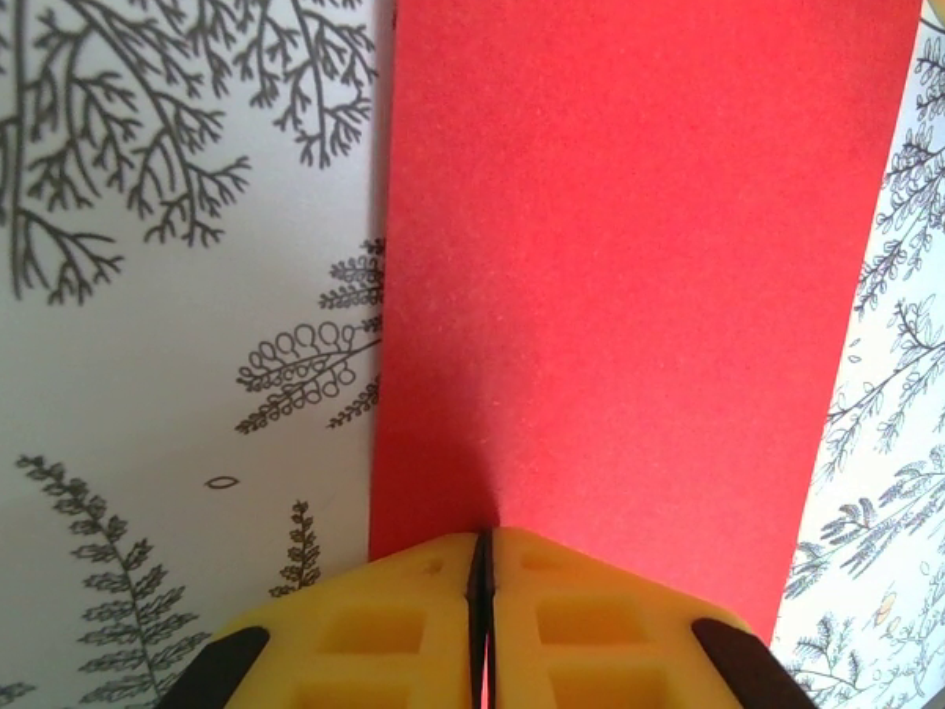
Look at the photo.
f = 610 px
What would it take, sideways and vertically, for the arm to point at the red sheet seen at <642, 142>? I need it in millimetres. Right: 21 mm; up: 59 mm
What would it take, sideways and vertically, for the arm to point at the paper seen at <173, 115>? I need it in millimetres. Left: 28 mm; up: 66 mm
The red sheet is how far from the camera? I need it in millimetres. Around 81 mm
